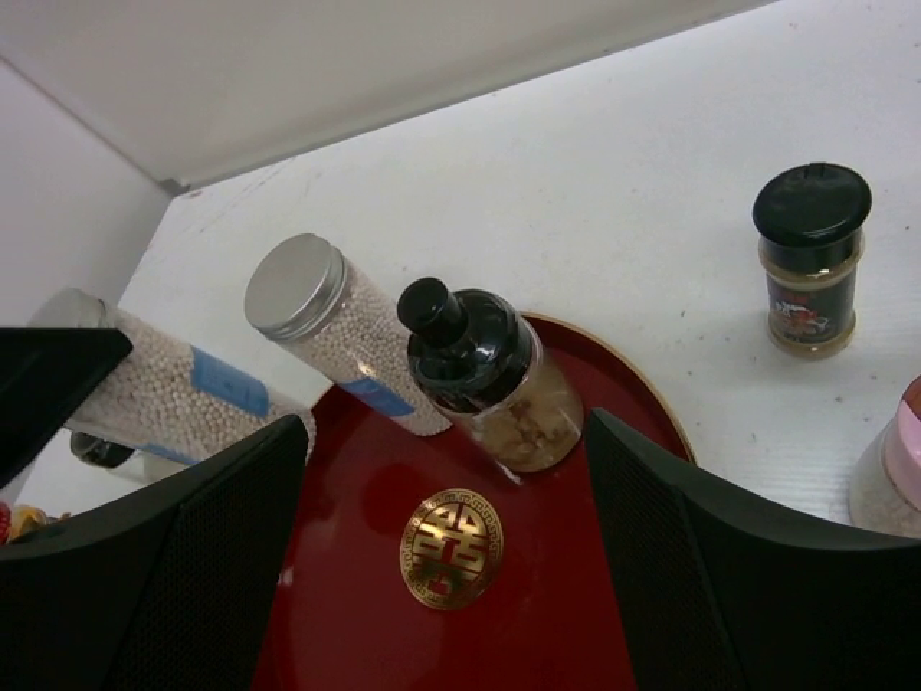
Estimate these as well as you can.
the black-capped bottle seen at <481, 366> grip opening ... 0.060 m
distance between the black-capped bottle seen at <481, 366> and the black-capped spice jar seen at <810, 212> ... 0.147 m
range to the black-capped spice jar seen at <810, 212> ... 0.221 m
